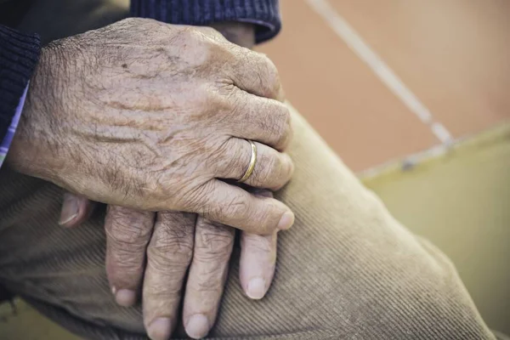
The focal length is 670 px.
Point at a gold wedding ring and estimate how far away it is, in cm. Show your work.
Pixel: (251, 163)
Edges: (245, 181), (254, 143)
Span in the image = √((254 - 245)² + (181 - 143)²) = 39 px
Physical span ≈ 2.0 cm
Depth = focal length × physical span / span in the image = 670 × 2.0 / 39 = 34.4 cm
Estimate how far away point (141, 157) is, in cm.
32.6
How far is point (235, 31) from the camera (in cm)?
39.1
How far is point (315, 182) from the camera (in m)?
0.38
